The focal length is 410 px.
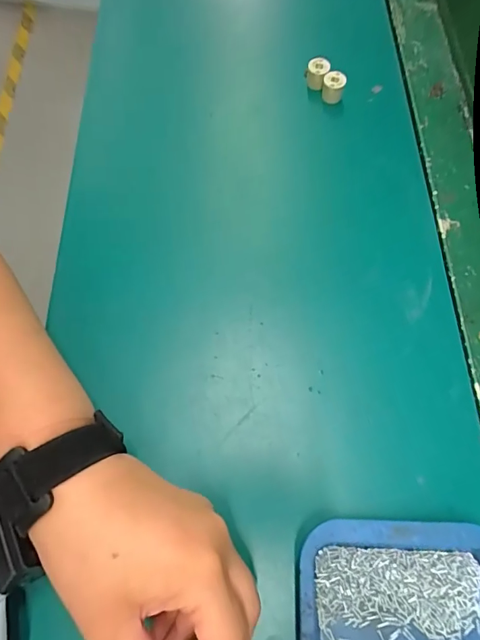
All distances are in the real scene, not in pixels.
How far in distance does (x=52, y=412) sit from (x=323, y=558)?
17.2cm

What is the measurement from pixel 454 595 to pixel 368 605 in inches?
1.93

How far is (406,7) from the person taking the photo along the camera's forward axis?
0.420 meters

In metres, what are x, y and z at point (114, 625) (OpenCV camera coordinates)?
(-0.055, 0.134, 0.180)

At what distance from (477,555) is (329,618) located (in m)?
0.095

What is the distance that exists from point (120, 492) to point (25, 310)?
13.1 cm

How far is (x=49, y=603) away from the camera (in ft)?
0.762

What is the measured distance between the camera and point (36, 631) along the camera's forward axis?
233mm

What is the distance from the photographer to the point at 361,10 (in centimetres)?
40.6

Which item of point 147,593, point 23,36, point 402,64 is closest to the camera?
point 147,593

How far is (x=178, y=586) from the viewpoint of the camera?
0.180 m

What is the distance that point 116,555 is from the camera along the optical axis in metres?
0.181

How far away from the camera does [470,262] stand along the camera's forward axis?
12.50 inches

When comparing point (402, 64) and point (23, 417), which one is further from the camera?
point (402, 64)

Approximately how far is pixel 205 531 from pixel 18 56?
1.547 metres

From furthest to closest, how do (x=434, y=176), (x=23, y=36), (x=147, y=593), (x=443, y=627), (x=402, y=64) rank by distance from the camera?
(x=23, y=36) > (x=402, y=64) > (x=434, y=176) > (x=443, y=627) > (x=147, y=593)

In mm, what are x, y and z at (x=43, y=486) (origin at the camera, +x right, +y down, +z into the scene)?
(-91, 77, 190)

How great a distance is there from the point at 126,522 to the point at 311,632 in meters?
0.116

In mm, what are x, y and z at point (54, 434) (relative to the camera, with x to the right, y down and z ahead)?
(-92, 57, 205)

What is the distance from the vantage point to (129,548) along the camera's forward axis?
18.3 cm

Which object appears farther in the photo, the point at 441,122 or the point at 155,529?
the point at 441,122

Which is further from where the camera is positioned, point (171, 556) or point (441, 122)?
point (441, 122)

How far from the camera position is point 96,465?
0.679ft
